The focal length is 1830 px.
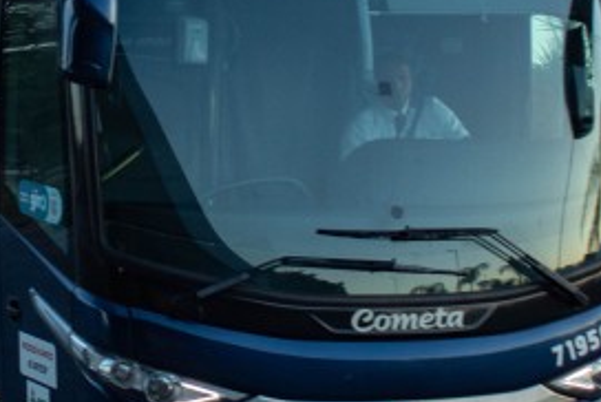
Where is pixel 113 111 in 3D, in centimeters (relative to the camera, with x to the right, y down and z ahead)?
(-66, -32, 644)

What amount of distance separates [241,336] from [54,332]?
751 millimetres

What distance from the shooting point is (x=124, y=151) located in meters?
6.43

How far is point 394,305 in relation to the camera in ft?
21.3

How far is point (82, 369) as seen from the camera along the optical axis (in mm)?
6418

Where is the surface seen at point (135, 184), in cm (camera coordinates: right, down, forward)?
(-58, -6, 641)

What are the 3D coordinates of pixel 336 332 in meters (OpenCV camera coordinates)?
(0.13, 0.46, 6.40)

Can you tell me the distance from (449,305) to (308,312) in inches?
21.1

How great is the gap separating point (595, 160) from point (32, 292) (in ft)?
7.24

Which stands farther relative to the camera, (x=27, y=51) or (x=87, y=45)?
(x=27, y=51)

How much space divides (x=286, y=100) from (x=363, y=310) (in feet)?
2.67

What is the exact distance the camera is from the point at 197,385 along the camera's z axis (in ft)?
20.7

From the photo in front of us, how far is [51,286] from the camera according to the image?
261 inches

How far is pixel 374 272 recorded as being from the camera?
255 inches

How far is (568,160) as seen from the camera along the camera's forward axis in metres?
7.00

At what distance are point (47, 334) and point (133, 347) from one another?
1.65ft

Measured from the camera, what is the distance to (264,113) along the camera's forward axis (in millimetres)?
6578

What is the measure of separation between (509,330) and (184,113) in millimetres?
1414

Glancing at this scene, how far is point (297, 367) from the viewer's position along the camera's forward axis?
6334 mm
